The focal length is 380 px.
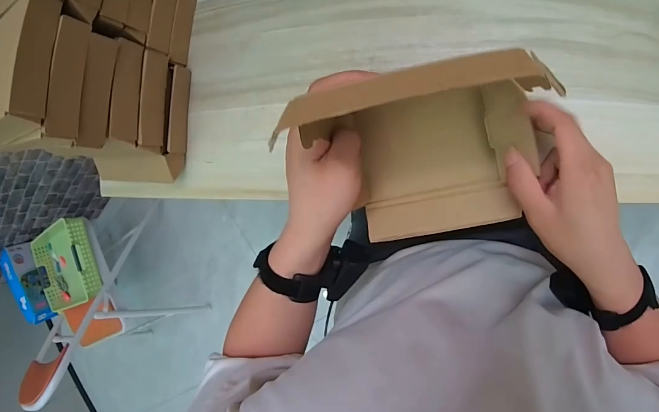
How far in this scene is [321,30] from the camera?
360 millimetres

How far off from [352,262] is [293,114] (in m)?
0.190

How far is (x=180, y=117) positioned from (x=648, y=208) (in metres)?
1.207

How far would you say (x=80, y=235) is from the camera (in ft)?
3.126

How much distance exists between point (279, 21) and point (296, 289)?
278mm

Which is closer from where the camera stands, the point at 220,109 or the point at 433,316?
the point at 433,316

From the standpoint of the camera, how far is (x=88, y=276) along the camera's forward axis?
939mm

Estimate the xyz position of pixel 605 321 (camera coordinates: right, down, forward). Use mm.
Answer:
(252, 113, 272)

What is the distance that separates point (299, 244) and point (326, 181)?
6.7cm

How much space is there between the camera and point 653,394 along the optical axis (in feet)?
0.567

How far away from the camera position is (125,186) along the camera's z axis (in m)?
0.464

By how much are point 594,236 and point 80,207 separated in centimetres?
163.0

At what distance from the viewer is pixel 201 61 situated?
411 mm

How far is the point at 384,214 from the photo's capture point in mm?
353

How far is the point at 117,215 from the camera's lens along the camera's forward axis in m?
1.456

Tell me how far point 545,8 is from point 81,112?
43.2 centimetres

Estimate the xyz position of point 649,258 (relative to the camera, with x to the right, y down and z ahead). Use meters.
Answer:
(1.017, 0.187, 0.891)

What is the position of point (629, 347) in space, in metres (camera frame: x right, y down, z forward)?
(0.277, 0.142, 0.257)

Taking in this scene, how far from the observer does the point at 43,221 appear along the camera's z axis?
3.769 ft
